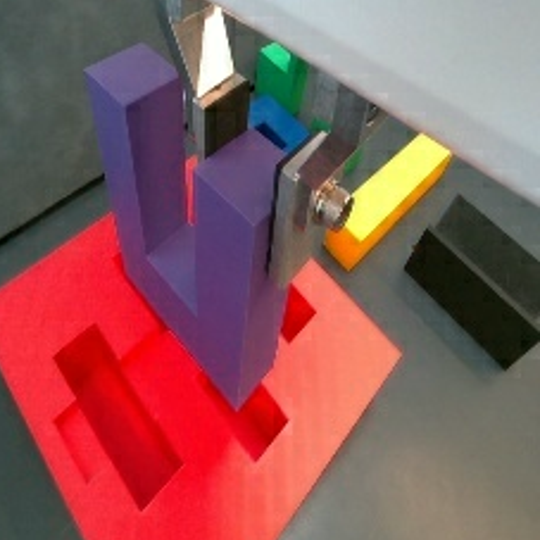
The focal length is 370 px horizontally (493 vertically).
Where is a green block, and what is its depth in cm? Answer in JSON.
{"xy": [281, 74], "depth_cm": 46.6}
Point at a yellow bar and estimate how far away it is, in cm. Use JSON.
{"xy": [400, 181], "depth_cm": 40.2}
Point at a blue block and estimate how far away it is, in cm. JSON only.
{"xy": [267, 117], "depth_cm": 44.1}
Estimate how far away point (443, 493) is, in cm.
29.8
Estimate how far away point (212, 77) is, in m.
0.131
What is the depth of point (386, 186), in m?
0.397
